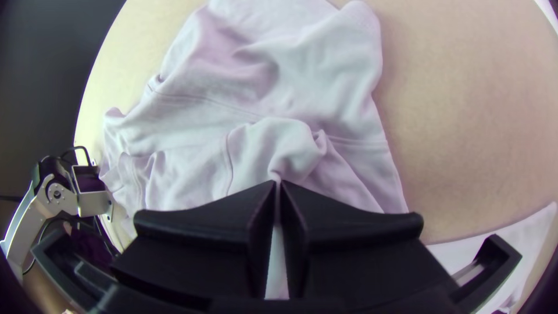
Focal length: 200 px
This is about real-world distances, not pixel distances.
Determine the distance from point <406, 107> to point <363, 71>. Use a full sentence.
The distance from point <406, 107> to point <363, 71> is 3.9 cm.
Tell me the distance between point <436, 42> and point <330, 52>. Use a full sentence.
The actual distance between point <436, 42> and point <330, 52> is close to 9.1 cm.
Point <436, 42> is less than 20 cm from camera, true? Reply YES or NO.
YES
Compute the depth of point <308, 78> in camera coordinates. Use a full sentence.
The camera sees point <308, 78> at a depth of 12.5 cm.
